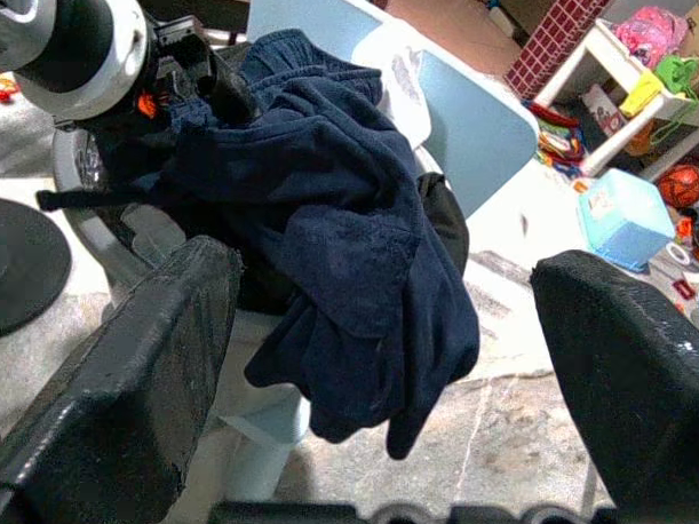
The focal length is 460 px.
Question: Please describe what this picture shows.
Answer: A gripper with two dark fingers is positioned near a navy garment draped over a container, with part of a white and black robot arm at the upper left and colorful items on a white shelf in the background.

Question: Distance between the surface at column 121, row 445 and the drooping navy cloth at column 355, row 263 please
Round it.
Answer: Approximately 7 inches.

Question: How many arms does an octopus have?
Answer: Eight arms

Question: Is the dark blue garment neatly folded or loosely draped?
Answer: Loosely draped

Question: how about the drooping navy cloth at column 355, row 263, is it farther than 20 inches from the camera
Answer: No.

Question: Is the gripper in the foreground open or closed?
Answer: The gripper is open, with its two dark fingers spread apart.

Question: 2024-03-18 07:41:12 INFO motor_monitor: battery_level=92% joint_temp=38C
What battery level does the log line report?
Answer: 92%

